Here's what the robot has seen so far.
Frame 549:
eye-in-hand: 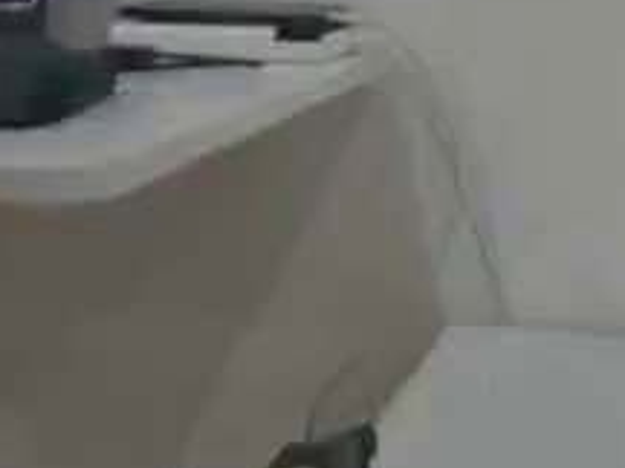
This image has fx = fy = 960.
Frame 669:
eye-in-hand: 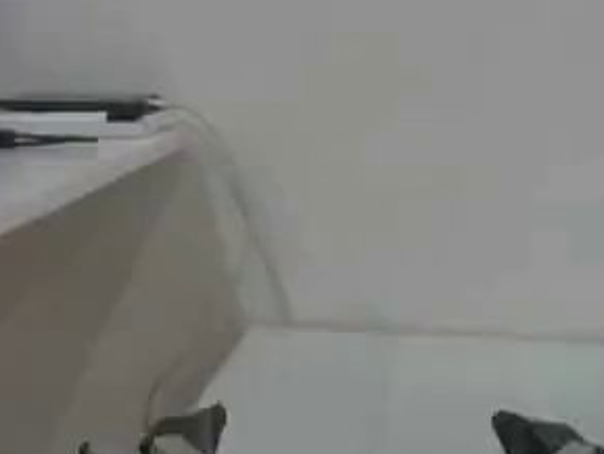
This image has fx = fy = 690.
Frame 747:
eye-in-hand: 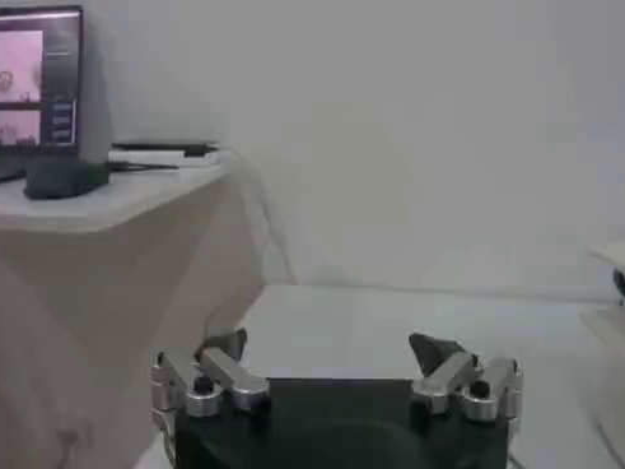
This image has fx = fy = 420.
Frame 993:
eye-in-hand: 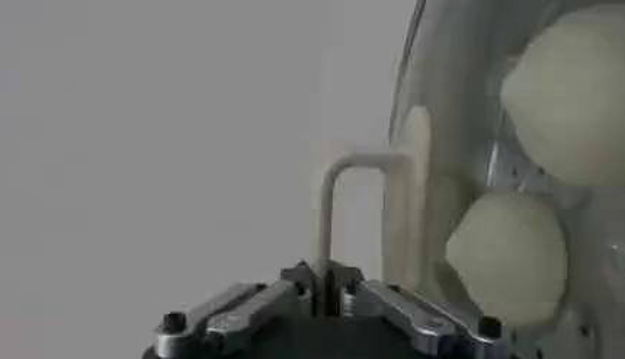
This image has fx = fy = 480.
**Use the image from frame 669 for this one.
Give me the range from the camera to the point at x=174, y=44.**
Roughly 26.9 inches from the viewpoint.

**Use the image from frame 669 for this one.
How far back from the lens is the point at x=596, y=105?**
Depth: 23.6 inches.

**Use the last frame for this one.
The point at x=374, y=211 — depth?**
20.6 inches, roughly.

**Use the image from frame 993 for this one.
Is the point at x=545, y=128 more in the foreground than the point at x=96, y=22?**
Yes.

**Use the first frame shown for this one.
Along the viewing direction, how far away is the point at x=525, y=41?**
Depth: 26.1 inches.

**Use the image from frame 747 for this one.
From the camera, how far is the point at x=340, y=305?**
24.8 inches.

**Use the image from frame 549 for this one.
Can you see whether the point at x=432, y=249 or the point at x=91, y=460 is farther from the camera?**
The point at x=91, y=460, by depth.

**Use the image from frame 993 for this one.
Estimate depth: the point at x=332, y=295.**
7.8 inches or so.

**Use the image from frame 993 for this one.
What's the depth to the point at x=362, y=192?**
Roughly 20.5 inches from the viewpoint.

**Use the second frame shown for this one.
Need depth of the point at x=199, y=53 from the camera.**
26.7 inches or so.

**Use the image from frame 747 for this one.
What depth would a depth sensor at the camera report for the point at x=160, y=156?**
Approximately 24.6 inches.

